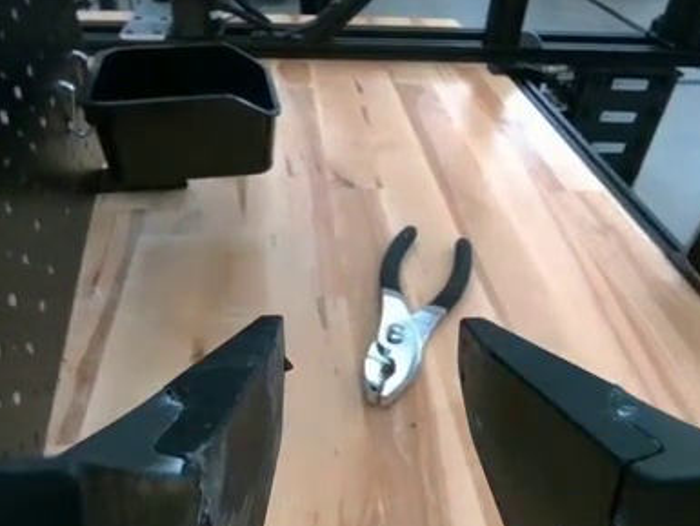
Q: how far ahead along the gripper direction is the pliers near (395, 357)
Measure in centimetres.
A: Roughly 16.9 cm.
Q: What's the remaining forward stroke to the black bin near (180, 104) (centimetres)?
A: Estimated 22.8 cm.
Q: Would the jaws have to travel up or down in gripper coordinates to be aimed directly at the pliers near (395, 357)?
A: Shift down.
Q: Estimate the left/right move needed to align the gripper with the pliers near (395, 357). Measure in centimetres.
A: Approximately 2.5 cm right.
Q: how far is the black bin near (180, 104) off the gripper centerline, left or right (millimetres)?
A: That's 89 mm left.
